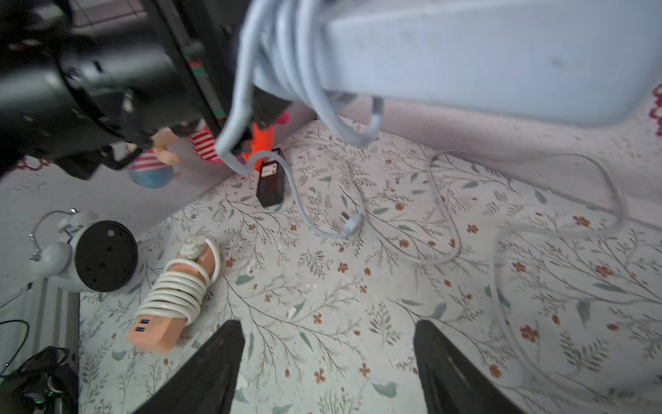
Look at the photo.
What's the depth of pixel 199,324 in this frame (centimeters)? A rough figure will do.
36 centimeters
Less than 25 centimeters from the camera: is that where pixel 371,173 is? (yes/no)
no
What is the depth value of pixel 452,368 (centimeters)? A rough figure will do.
7 centimeters
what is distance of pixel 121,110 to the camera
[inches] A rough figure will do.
5 inches
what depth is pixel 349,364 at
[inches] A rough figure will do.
11 inches
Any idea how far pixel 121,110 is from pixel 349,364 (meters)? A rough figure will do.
0.31 meters
